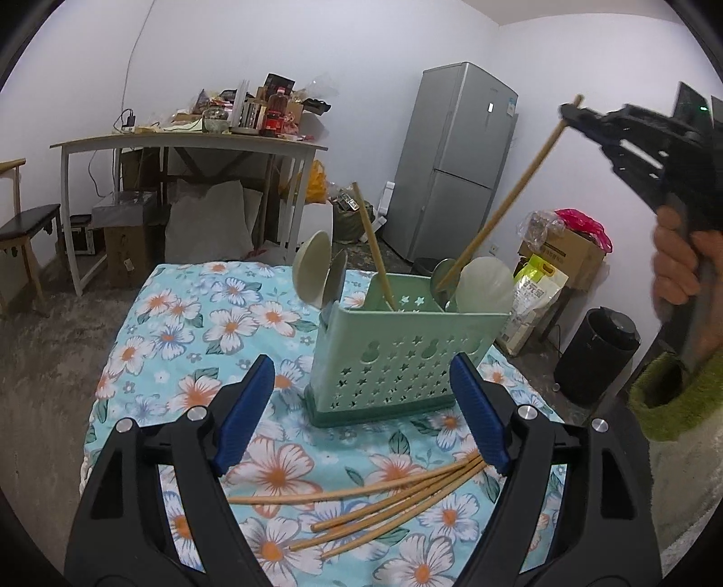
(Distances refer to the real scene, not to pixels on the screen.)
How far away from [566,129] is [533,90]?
527mm

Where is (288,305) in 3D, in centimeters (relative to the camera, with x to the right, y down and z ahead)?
(-10.6, 2.6, 38.5)

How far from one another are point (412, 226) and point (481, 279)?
183.8 centimetres

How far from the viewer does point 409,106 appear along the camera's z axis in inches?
78.46

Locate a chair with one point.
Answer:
[27, 225]

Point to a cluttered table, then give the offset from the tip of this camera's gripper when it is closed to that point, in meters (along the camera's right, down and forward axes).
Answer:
(190, 140), offset (-0.586, -0.533, 0.577)

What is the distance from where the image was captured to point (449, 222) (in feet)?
6.573

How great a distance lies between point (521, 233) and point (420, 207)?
2.501 ft

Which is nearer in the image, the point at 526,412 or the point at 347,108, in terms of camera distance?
the point at 526,412

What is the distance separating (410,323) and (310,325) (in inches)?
7.34

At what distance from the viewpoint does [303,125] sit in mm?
1862

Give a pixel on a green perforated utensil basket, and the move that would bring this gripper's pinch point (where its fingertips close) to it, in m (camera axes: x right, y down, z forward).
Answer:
(402, 352), offset (0.033, 0.020, 0.097)

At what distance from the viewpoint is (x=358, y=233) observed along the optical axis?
2.171 meters

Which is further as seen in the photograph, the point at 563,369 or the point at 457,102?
the point at 457,102

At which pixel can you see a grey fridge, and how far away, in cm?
(456, 167), 177.5 cm

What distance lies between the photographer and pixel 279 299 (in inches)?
15.34

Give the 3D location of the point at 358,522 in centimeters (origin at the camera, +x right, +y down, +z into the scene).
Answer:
(-0.4, 18.7, 16.2)

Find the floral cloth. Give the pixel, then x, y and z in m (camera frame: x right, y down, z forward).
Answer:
[180,325], at (-0.227, 0.047, 0.290)

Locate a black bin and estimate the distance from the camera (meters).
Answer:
(596, 356), 0.950 meters

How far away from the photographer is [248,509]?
147mm

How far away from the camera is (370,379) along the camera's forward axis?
0.235m

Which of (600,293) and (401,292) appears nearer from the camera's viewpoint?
(401,292)

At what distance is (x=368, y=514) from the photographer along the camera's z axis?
0.564 feet
